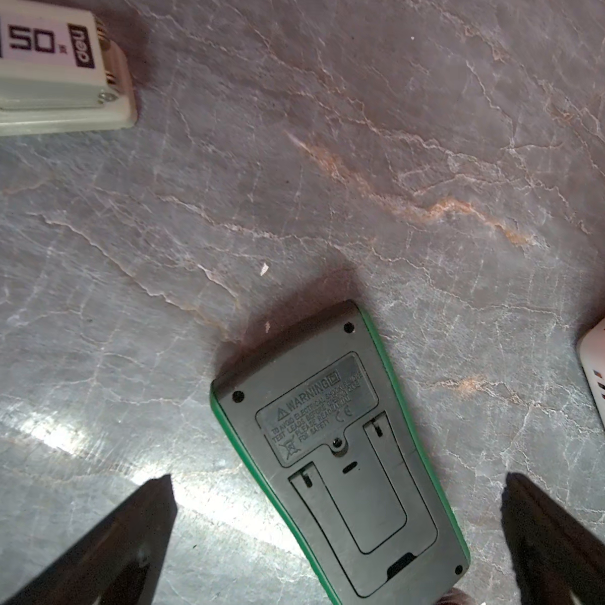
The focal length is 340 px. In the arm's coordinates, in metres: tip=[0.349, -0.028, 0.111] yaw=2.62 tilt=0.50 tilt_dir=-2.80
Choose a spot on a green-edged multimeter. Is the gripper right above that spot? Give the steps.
Green-edged multimeter: at (310, 406)
Where the gripper would land: (286, 399)
Offset right in the picture ≈ 0.011 m
Offset up in the picture ≈ -0.004 m
Picture right, in the arm's axes = (cos(yaw), sin(yaw)) = (cos(2.62), sin(2.62)) = (-0.867, 0.498)
Picture up, in the arm's axes = (-sin(yaw), cos(yaw)) = (-0.498, -0.867)
Move = offset right * picture right + offset up * picture up = 0.011 * (-0.867, 0.498) + (-0.004) * (-0.498, -0.867) = (-0.008, 0.009) m
Goal = tip + move = (0.349, -0.028) + (-0.008, 0.009) = (0.341, -0.019) m
Distance to move = sqrt((-0.008)^2 + 0.009^2) = 0.012 m
Lined up (within 0.02 m)? 0.012 < 0.02, so yes
